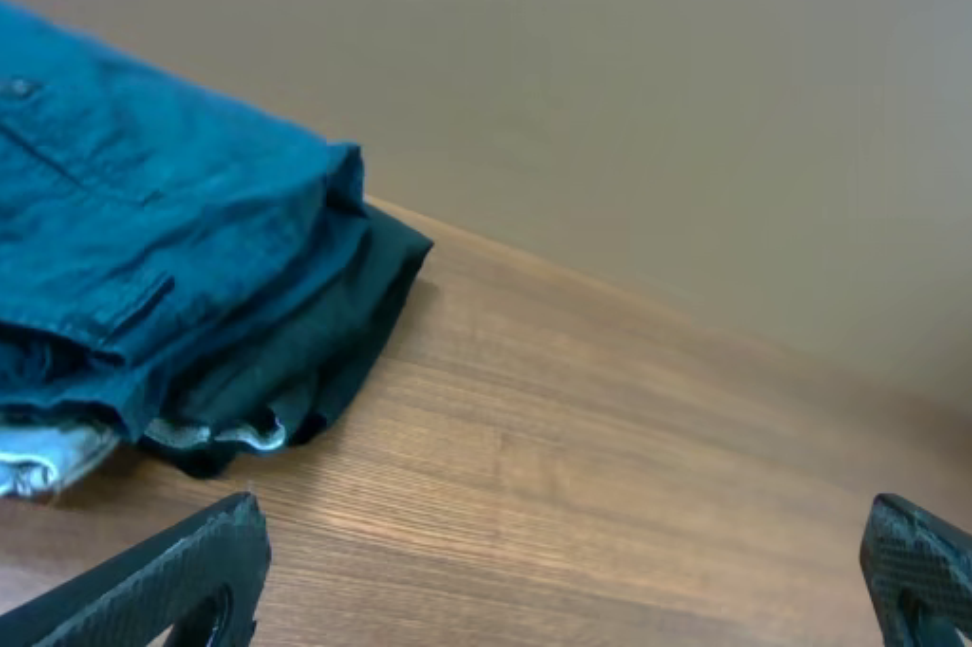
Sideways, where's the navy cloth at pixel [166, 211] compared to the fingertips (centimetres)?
17.3 centimetres to the left.
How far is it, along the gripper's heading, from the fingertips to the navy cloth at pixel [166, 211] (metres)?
0.182 metres.
